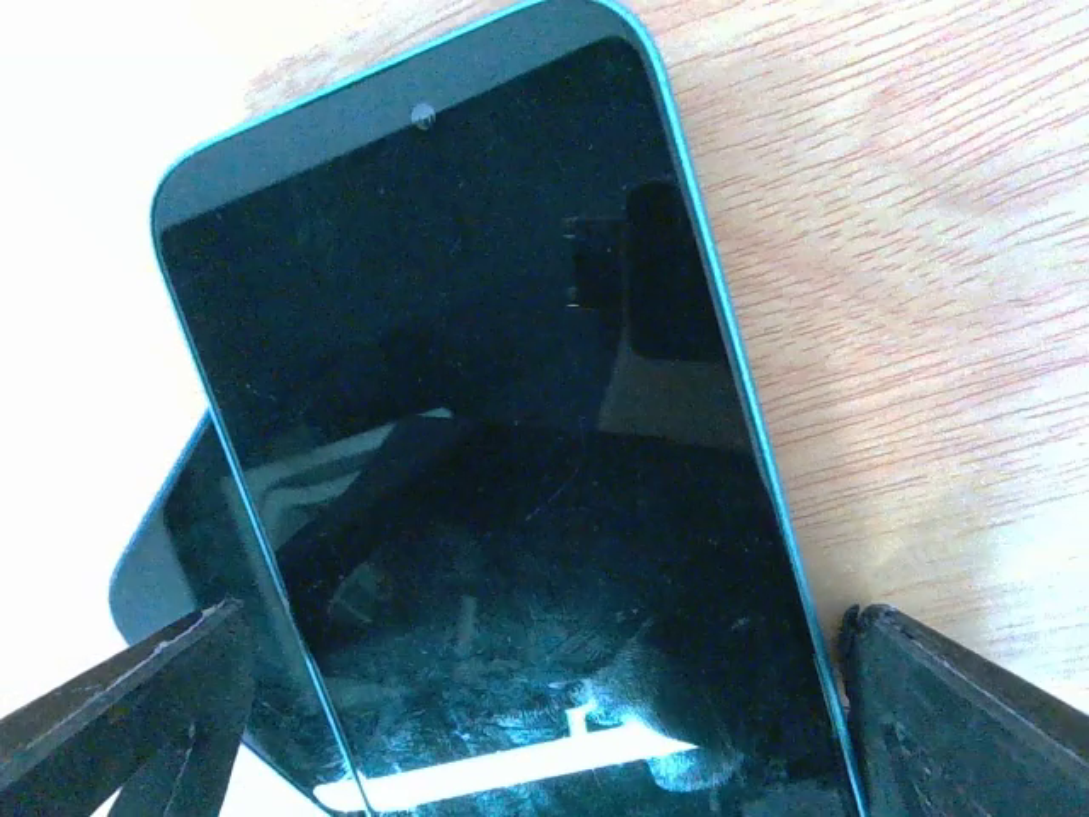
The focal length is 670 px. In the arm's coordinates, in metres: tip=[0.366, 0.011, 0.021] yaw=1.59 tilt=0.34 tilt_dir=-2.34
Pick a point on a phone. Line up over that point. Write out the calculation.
Phone: at (485, 494)
Spot straight below the gripper: (544, 640)
Error right in the picture ≈ -0.007 m
Error up in the picture ≈ 0.023 m
Picture right, in the arm's axes = (cos(yaw), sin(yaw)) = (cos(1.59), sin(1.59)) = (-0.019, 1.000)
Picture up, in the arm's axes = (-sin(yaw), cos(yaw)) = (-1.000, -0.019)
Move = error right · picture right + error up · picture up = -0.007 · (-0.019, 1.000) + 0.023 · (-1.000, -0.019) = (-0.023, -0.007) m
Target = tip + move = (0.366, 0.011) + (-0.023, -0.007) = (0.343, 0.004) m
Length of the move = √((-0.023)² + (-0.007)²) = 0.024 m
Lined up before the move (within 0.02 m)? 0.024 ≥ 0.02, so no
